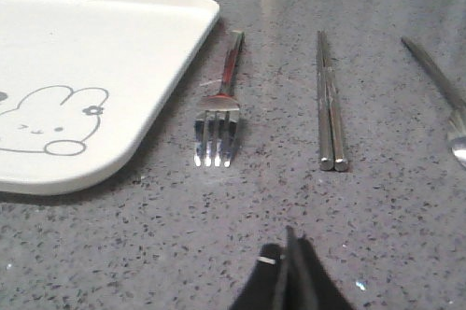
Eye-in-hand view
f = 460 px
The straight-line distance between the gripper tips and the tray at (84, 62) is 0.261 meters.
